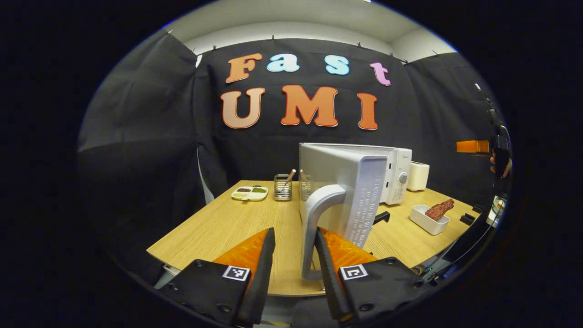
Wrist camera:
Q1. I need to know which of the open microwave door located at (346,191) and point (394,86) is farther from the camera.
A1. point (394,86)

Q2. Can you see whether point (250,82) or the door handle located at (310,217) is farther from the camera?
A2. point (250,82)

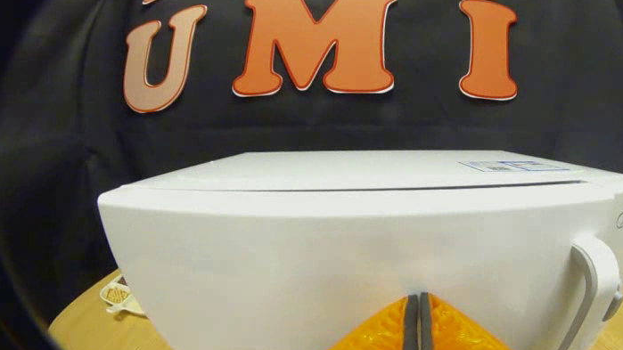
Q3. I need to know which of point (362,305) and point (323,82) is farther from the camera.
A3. point (323,82)

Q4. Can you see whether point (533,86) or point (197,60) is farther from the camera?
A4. point (197,60)

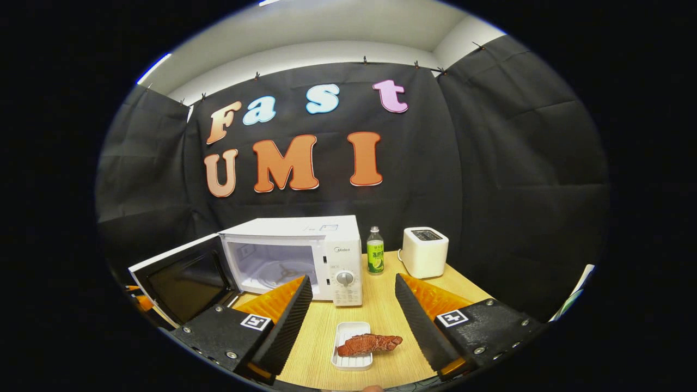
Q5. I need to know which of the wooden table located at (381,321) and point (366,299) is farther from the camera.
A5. point (366,299)

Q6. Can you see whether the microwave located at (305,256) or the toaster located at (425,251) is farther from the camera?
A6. the microwave

